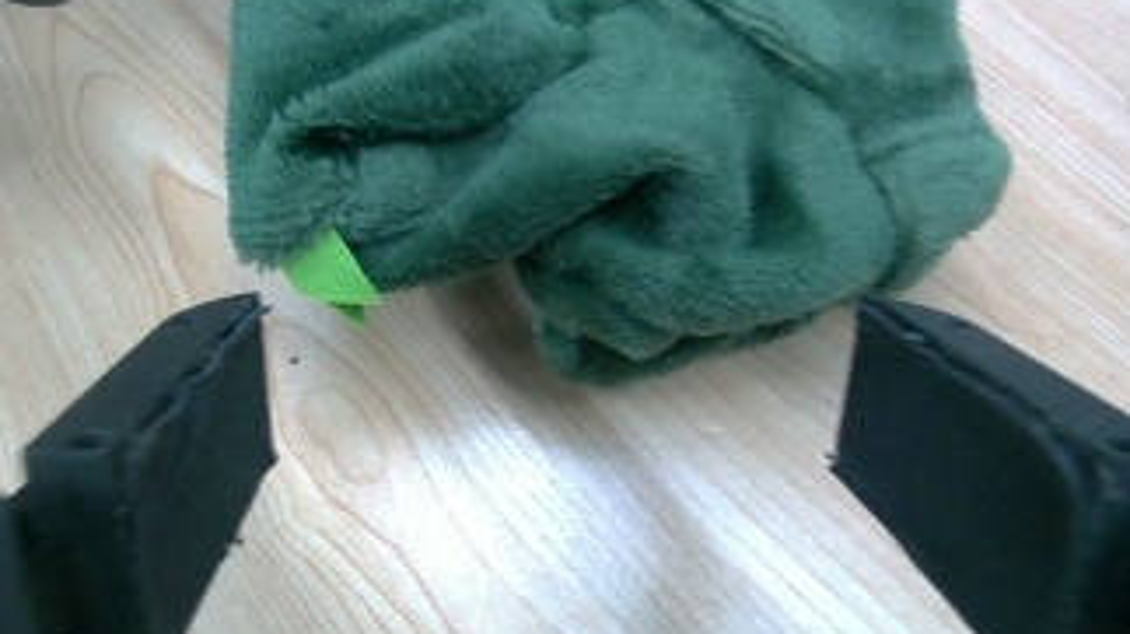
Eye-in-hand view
The longest visible dimension of the small bright green tag is 0.014 m.
A straight line from the small bright green tag at (x=330, y=278) to the cloth at (x=606, y=113) would be 0.054 m long.
